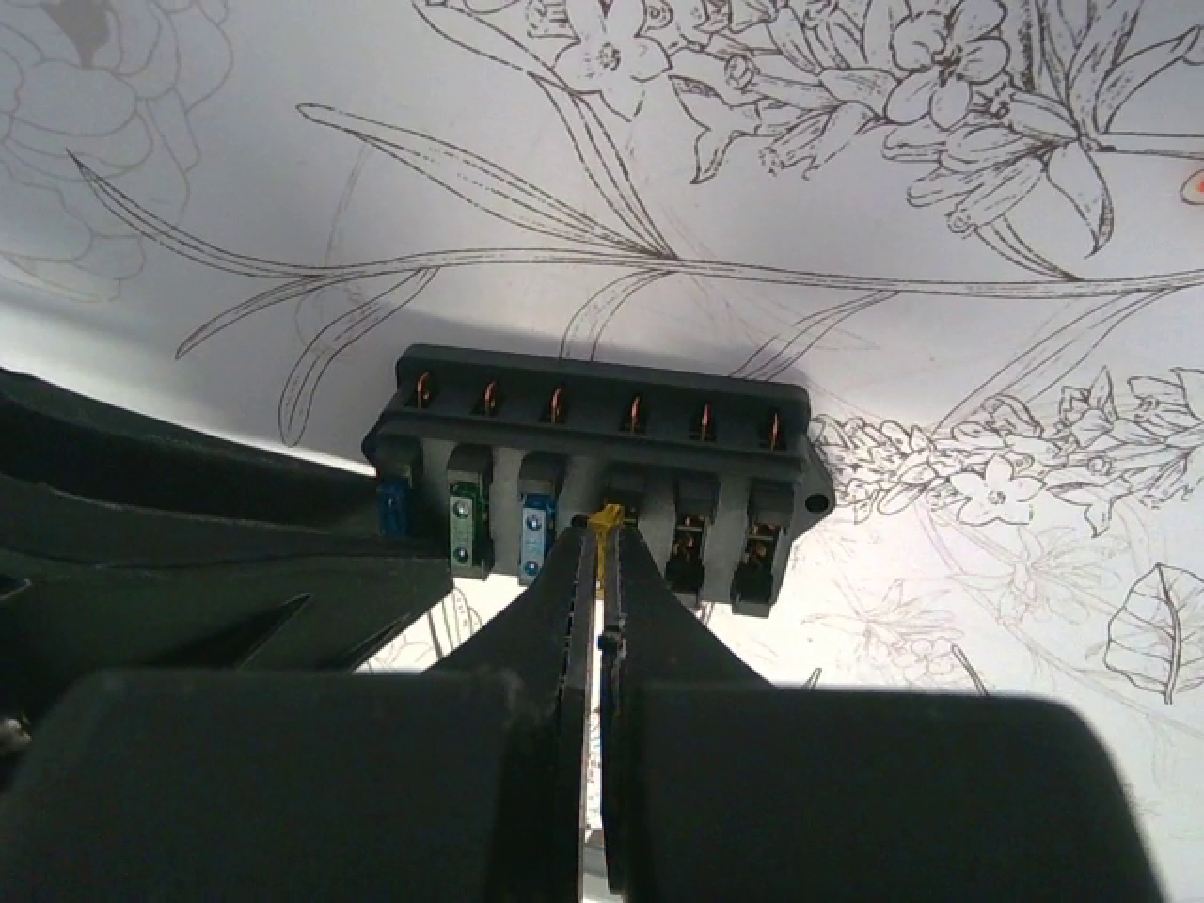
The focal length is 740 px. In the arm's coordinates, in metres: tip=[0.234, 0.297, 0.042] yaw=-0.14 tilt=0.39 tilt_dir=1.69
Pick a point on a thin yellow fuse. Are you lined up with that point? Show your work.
Thin yellow fuse: pixel (608, 518)
Where the gripper would land: (587, 512)
Offset right in the image: about 0.006 m
Offset up in the image: about 0.004 m
Image right, in the arm's axes = (cos(yaw), sin(yaw)) = (cos(-0.14), sin(-0.14)) = (0.990, -0.140)
Image up, in the arm's axes = (-sin(yaw), cos(yaw)) = (0.140, 0.990)
Move = offset right * image right + offset up * image up = 0.006 * (0.990, -0.140) + 0.004 * (0.140, 0.990) = (0.006, 0.003) m
Goal = tip + move = (0.234, 0.297) + (0.006, 0.003) = (0.240, 0.300) m
Length of the move = sqrt(0.006^2 + 0.003^2) = 0.007 m
Lined up (within 0.02 m)? 0.007 < 0.02, so yes
